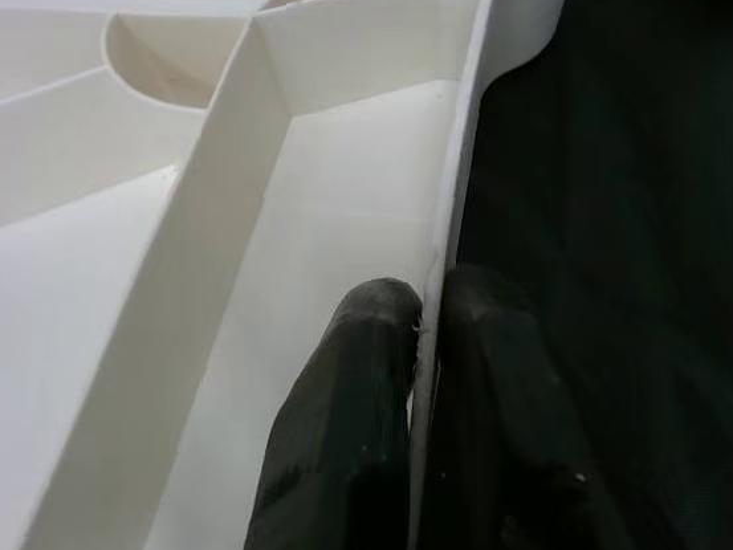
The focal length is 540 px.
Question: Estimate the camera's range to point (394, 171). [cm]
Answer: It's about 15.7 cm away.

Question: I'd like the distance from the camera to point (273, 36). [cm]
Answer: Its depth is about 15.5 cm.

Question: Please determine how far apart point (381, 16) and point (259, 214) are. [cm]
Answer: About 6.7 cm.

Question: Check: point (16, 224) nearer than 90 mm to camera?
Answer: no

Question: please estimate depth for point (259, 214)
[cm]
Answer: That's 16.1 cm.

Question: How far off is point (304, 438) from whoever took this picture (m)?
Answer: 0.062 m from the camera.

